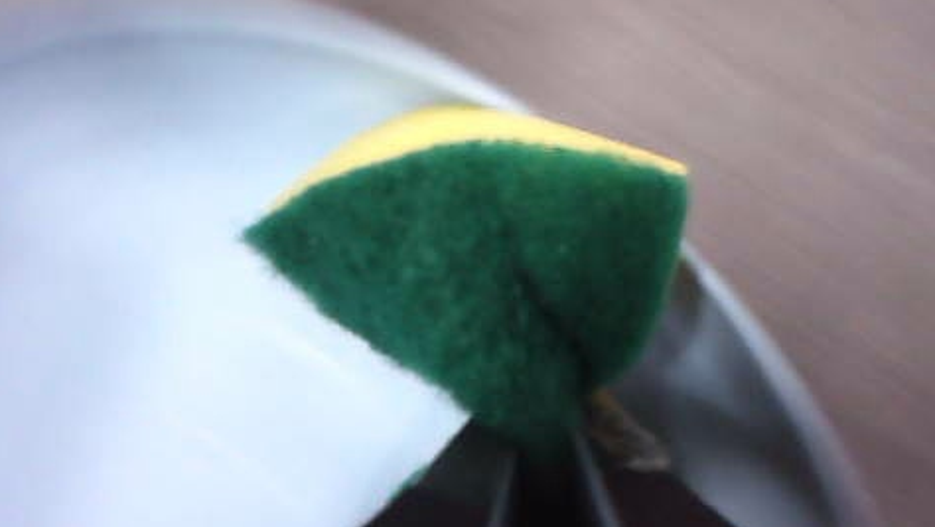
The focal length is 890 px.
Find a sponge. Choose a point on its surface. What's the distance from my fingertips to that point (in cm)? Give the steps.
Where the fingertips would meet: pixel (543, 406), depth ≈ 13.4 cm
Sponge: pixel (496, 247), depth ≈ 10.2 cm
Ahead = object depth − fingertip depth = 10.2 − 13.4 = -3.2 cm
Right of the fingertips ≈ -0.5 cm
Down from the fingertips ≈ -2.4 cm
Distance = √(ahead² + right² + down²) = √((-3.2)² + (-0.5)² + (-2.4)²) = 4.0 cm
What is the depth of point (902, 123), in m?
0.353
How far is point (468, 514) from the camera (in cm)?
9.0
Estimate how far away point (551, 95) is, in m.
0.360
